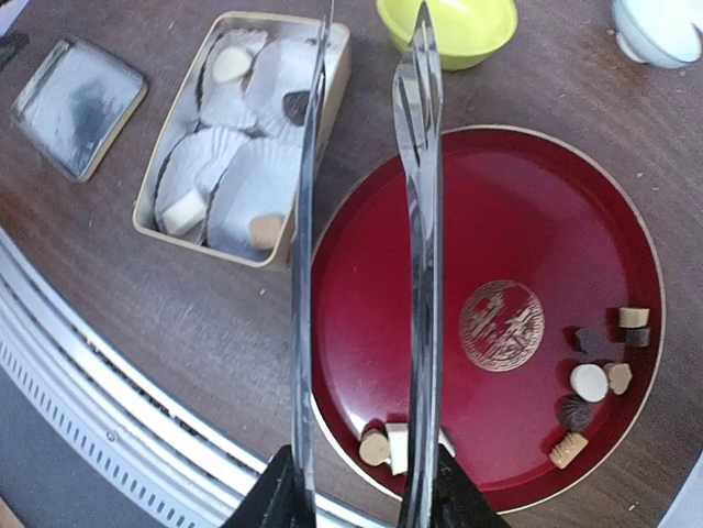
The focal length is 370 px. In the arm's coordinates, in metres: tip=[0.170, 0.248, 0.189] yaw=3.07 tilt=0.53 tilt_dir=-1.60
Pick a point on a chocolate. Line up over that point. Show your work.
Chocolate: at (575, 415)
Spot straight below the gripper: (369, 364)
Gap right in the image ≈ 0.162 m
Gap up in the image ≈ -0.051 m
Image right, in the arm's axes = (cos(yaw), sin(yaw)) = (cos(3.07), sin(3.07)) = (-0.997, 0.072)
Image up, in the arm's axes = (-sin(yaw), cos(yaw)) = (-0.072, -0.997)
Move = gap right * image right + gap up * image up = 0.162 * (-0.997, 0.072) + (-0.051) * (-0.072, -0.997) = (-0.158, 0.063) m
Goal = tip + move = (0.170, 0.248) + (-0.158, 0.063) = (0.012, 0.311) m
Length of the move = sqrt((-0.158)^2 + 0.063^2) = 0.170 m
Lined up before the move (within 0.02 m)? 0.170 >= 0.02, so no
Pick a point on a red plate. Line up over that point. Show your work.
Red plate: at (538, 219)
Spot straight below the gripper: (369, 364)
Gap right in the image ≈ 0.139 m
Gap up in the image ≈ 0.107 m
Image right, in the arm's axes = (cos(yaw), sin(yaw)) = (cos(3.07), sin(3.07)) = (-0.997, 0.072)
Image up, in the arm's axes = (-sin(yaw), cos(yaw)) = (-0.072, -0.997)
Move = gap right * image right + gap up * image up = 0.139 * (-0.997, 0.072) + 0.107 * (-0.072, -0.997) = (-0.146, -0.097) m
Goal = tip + move = (0.170, 0.248) + (-0.146, -0.097) = (0.024, 0.151) m
Length of the move = sqrt((-0.146)^2 + (-0.097)^2) = 0.175 m
Lined up before the move (within 0.02 m)? 0.175 >= 0.02, so no
